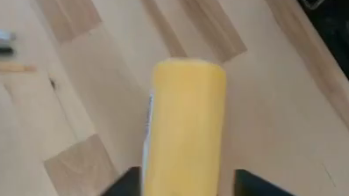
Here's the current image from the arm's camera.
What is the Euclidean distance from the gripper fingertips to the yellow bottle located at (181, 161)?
The fingertips are 0.054 meters from the yellow bottle located at (181, 161).
